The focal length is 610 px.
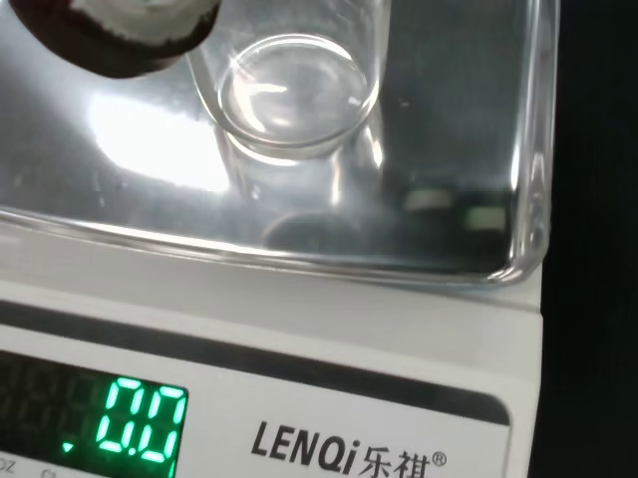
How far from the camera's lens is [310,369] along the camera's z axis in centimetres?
14.9

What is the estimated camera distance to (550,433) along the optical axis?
0.647ft

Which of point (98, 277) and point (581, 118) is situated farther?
point (581, 118)

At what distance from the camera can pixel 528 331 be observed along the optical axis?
14.9 centimetres

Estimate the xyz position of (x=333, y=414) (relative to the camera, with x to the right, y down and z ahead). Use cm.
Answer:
(0.3, 4.2, 14.7)

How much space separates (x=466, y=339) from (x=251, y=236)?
0.058 meters

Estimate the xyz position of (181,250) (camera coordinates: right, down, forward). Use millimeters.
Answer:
(-35, 3, 151)

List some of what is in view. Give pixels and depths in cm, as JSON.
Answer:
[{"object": "balance", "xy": [400, 330], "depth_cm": 15.0}]

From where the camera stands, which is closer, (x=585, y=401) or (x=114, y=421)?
(x=114, y=421)

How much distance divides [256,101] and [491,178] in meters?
0.069

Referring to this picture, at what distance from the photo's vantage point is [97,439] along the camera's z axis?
15.7 cm

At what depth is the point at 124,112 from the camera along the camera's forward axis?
0.567 feet

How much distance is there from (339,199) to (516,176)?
0.046 metres

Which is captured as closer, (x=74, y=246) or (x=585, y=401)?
(x=74, y=246)

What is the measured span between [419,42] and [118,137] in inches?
3.62

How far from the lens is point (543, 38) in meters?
0.182

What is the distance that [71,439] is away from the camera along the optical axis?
0.519 feet

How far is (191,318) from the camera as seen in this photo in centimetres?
15.6
